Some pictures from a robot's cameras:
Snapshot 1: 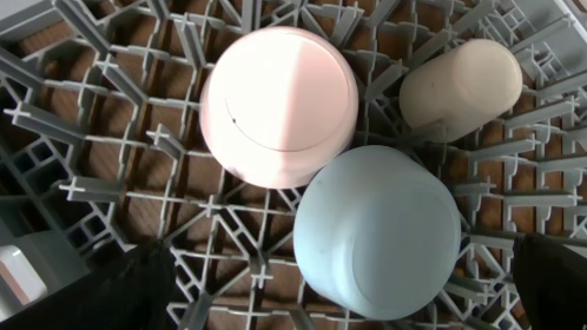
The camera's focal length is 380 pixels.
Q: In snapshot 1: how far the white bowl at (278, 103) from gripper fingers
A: Approx. 6.4 inches.
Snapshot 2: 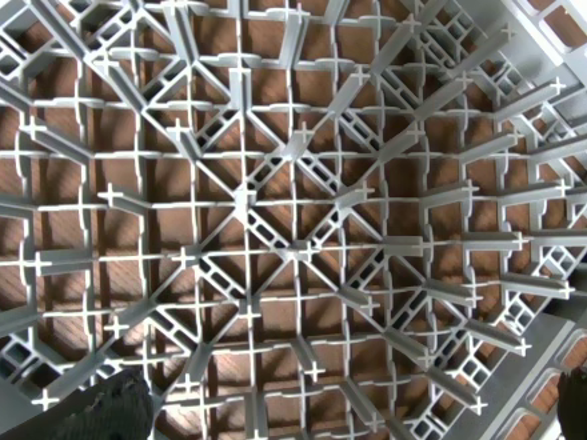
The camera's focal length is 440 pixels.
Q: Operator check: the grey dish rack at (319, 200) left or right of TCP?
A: Left.
